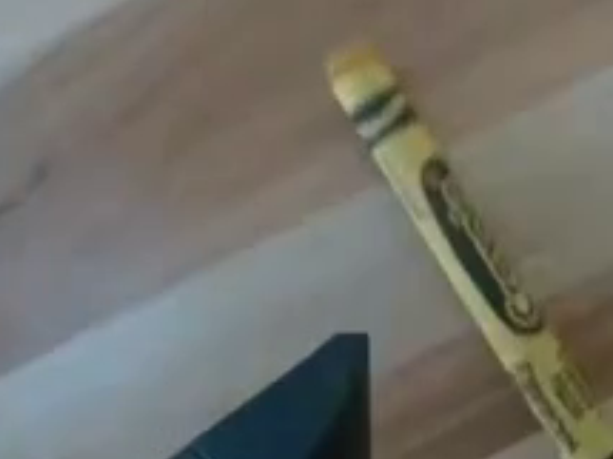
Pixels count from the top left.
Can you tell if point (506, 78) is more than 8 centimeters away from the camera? yes
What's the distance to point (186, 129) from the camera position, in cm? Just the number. 14.5
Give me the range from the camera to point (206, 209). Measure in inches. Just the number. 5.7
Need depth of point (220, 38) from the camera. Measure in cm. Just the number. 14.5
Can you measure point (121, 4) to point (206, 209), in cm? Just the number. 3.5
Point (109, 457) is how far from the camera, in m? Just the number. 0.146
